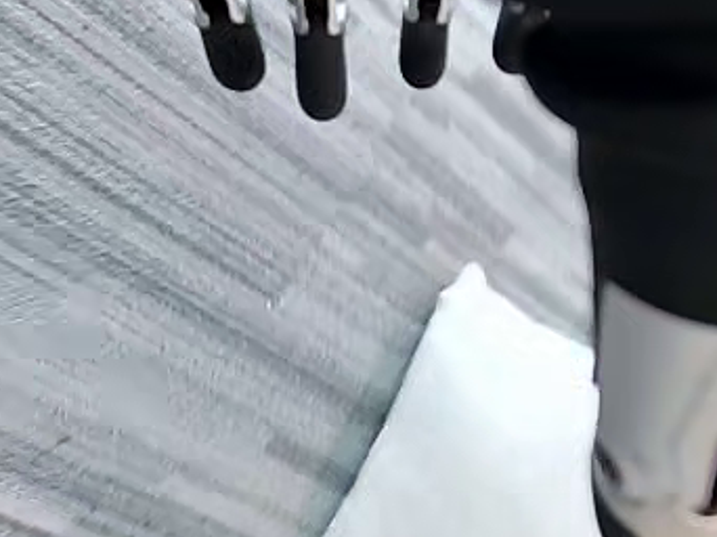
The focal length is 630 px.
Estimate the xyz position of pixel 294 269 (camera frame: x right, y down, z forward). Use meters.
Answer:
(-0.064, -0.001, 0.659)

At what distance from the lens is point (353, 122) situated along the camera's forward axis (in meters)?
0.68

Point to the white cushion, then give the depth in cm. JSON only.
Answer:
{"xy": [485, 529], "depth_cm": 55.4}

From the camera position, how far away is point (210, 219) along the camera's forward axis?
0.62 meters

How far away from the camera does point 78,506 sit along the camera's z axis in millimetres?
586

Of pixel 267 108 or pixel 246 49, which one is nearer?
pixel 246 49

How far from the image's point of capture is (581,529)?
1.665 feet

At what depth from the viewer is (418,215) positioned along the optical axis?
0.72 metres

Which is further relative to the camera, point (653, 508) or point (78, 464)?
point (78, 464)

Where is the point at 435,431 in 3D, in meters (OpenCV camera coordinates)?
(0.077, 0.157, 0.639)

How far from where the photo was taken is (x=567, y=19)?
0.06 metres

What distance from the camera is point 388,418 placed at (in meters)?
0.70

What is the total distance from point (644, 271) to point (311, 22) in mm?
122

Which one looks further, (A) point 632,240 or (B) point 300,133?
(B) point 300,133

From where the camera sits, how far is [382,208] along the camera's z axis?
2.292ft

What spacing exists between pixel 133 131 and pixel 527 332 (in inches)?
18.01

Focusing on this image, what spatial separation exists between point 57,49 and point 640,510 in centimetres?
58.7

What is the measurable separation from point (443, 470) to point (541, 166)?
398mm
